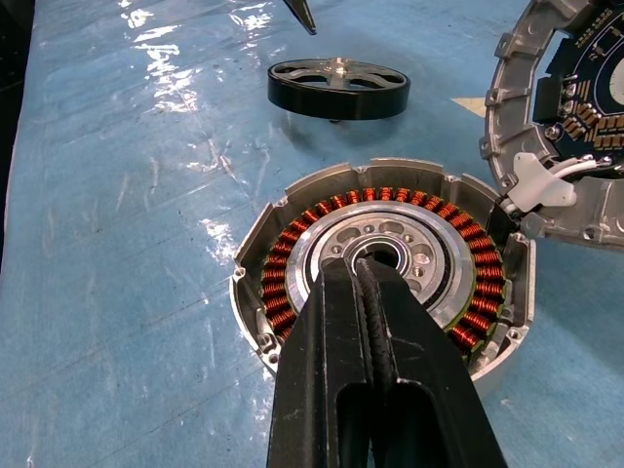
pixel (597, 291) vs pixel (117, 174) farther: Pixel (117, 174).
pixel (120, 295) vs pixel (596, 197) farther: Pixel (120, 295).
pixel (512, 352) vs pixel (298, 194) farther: Pixel (298, 194).
